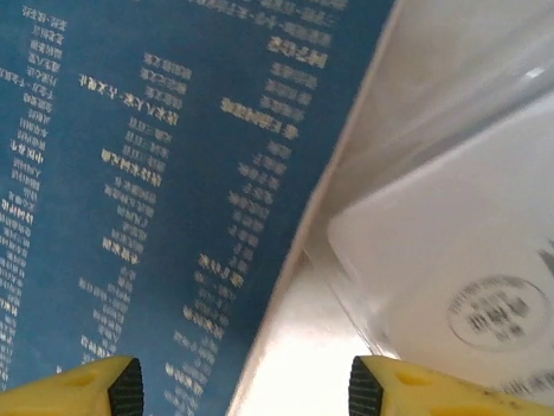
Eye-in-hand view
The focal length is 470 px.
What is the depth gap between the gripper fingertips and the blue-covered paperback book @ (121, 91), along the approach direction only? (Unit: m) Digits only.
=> 0.033
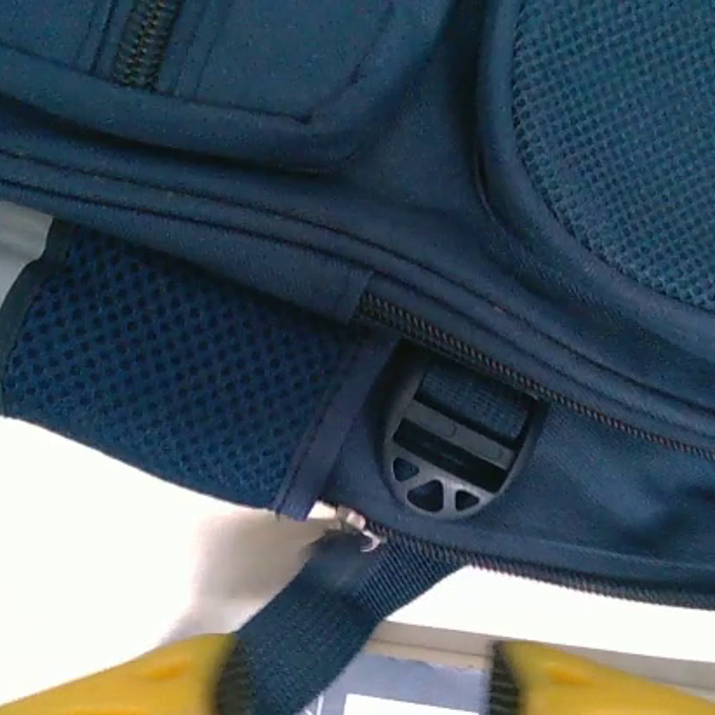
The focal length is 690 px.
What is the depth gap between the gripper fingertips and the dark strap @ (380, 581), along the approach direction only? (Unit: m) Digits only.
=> 0.064
